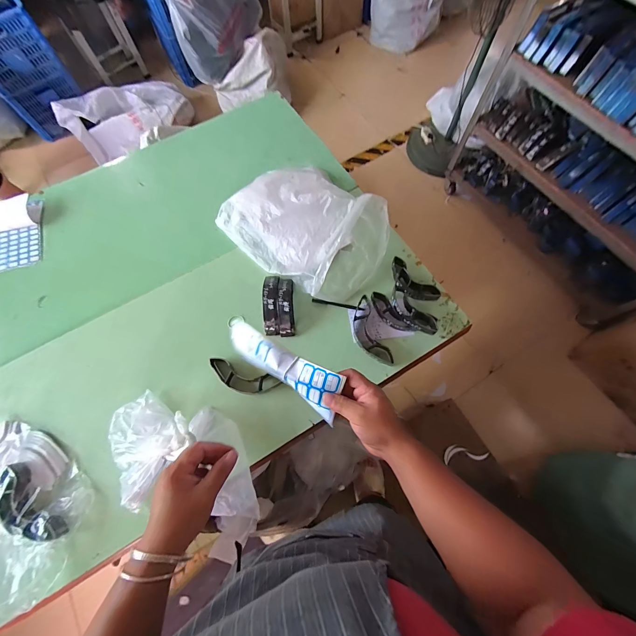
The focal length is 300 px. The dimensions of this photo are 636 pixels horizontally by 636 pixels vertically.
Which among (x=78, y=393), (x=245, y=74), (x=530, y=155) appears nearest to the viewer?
(x=78, y=393)

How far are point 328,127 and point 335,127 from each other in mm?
45

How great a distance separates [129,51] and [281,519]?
285.9cm

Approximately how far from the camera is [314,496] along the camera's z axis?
0.85 meters

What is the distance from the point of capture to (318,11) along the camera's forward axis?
6.616 feet

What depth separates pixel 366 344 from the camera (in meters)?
0.74

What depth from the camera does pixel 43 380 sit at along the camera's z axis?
0.73m

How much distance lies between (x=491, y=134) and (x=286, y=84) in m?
1.42

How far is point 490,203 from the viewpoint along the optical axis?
5.337 ft

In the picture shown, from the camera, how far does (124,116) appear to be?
5.929 feet

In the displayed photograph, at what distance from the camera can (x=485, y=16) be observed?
127.7cm

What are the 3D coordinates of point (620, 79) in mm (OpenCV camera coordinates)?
(920, -724, 923)

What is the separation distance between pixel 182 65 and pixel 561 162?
221.4 centimetres

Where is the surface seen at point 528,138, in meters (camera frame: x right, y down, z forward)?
(0.894, -0.763, 1.292)

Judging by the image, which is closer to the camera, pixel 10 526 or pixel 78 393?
pixel 10 526

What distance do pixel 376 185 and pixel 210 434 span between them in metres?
1.77

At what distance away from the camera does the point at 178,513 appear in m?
0.32

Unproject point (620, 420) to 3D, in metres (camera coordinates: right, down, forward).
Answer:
(1.373, 0.466, 1.376)

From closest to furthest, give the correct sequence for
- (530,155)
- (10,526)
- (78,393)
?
(10,526), (78,393), (530,155)

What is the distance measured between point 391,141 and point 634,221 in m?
1.31

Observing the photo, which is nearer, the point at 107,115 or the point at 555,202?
the point at 555,202

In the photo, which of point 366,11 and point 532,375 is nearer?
point 532,375

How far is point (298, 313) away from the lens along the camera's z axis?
0.79m
